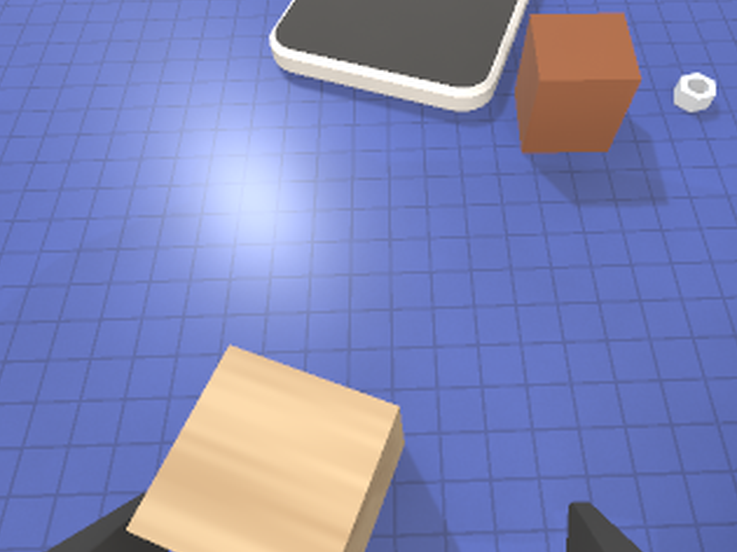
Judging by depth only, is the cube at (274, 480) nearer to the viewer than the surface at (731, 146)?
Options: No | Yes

Yes

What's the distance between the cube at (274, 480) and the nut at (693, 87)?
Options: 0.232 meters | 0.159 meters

0.159 meters

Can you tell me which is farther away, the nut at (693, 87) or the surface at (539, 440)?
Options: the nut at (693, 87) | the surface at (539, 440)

the nut at (693, 87)

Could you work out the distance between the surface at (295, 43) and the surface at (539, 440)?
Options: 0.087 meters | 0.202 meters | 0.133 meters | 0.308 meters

0.133 meters

